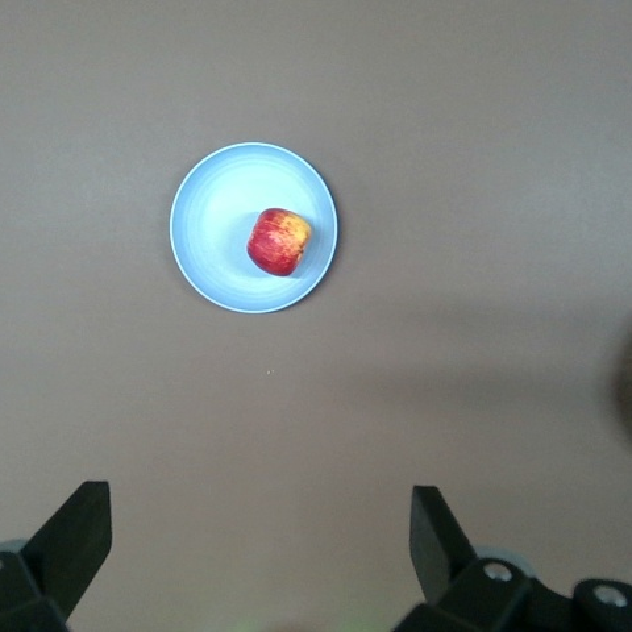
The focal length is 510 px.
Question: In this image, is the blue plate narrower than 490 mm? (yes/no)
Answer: Yes.

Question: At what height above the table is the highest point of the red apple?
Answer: Its top is 74 mm up.

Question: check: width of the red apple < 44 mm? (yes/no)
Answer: No.

